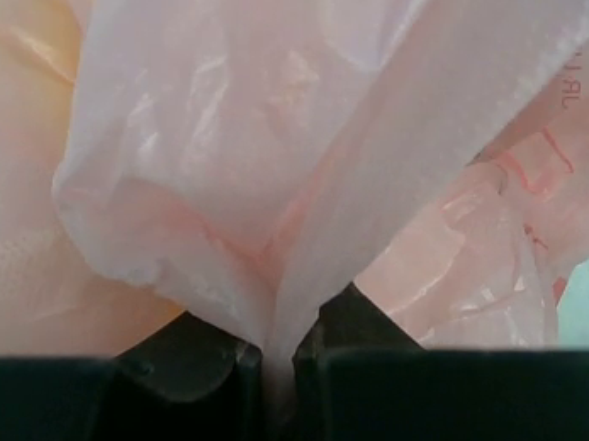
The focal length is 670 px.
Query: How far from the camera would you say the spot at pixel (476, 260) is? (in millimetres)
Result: 220 millimetres
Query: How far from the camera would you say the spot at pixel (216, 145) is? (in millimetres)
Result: 108 millimetres
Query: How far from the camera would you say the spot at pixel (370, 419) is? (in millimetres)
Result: 33 millimetres
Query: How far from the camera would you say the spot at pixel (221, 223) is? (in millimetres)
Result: 108 millimetres
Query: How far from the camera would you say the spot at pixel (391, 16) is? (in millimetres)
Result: 106 millimetres
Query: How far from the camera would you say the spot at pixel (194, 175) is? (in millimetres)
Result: 108 millimetres
